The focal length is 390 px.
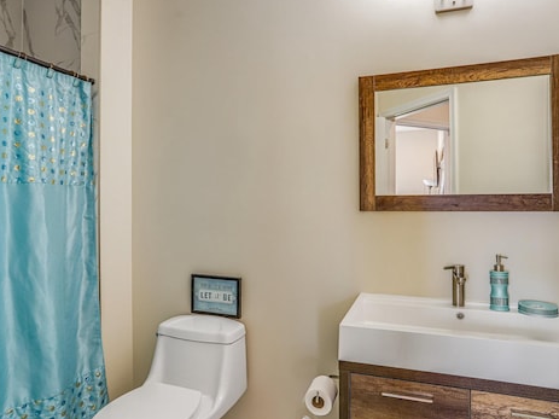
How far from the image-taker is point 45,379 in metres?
1.64

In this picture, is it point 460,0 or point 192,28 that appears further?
point 192,28

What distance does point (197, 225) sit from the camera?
6.61 feet

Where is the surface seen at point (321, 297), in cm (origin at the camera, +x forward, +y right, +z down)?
(179, 19, 40)

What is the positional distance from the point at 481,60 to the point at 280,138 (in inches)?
34.5

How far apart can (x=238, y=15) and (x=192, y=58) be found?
318 millimetres

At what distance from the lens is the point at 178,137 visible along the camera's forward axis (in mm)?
2045

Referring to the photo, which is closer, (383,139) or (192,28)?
(383,139)

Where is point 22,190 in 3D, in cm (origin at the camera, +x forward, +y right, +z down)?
(158, -106, -8)

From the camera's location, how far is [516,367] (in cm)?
117

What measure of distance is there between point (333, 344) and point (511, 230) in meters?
0.87

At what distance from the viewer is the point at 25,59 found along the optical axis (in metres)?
1.59

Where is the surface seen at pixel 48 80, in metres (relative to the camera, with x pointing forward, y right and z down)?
(1.70, -1.02, -0.57)

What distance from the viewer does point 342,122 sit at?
1757 mm

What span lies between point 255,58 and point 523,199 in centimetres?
131

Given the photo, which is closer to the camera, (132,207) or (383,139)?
(383,139)

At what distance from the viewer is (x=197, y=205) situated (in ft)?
6.59

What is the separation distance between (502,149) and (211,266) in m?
1.39

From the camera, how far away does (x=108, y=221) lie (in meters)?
2.01

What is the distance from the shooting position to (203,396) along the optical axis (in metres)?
1.72

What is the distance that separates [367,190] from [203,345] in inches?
40.0
